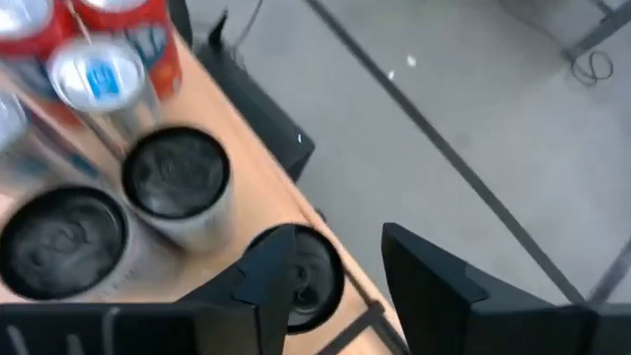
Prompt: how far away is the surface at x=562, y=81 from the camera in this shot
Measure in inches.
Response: About 78.7 inches.

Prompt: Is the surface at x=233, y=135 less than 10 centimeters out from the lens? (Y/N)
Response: N.

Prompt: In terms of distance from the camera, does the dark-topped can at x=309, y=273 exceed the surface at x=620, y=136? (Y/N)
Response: N.

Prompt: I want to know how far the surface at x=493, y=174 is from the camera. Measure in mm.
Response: About 1642 millimeters.

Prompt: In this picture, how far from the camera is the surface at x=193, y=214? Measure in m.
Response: About 0.166 meters.

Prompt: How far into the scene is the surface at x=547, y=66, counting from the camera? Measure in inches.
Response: About 79.4 inches.

